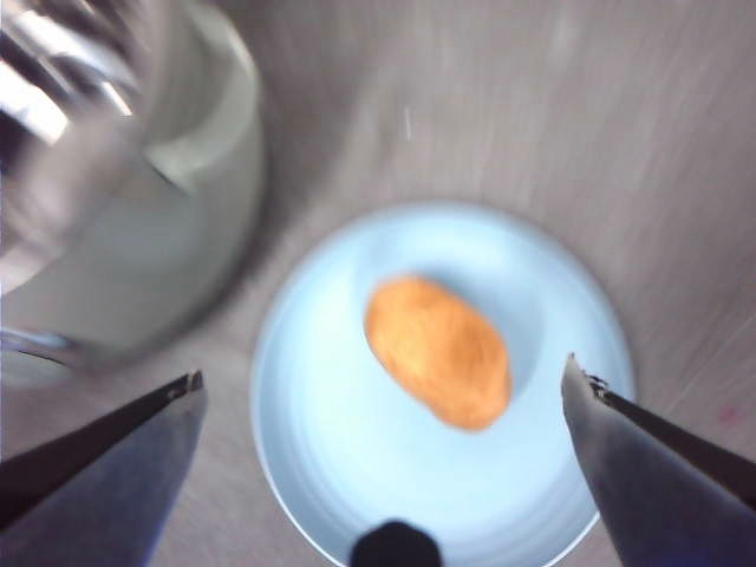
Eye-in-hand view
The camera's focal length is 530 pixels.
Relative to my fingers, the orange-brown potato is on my right.
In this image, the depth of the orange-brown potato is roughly 254 millimetres.
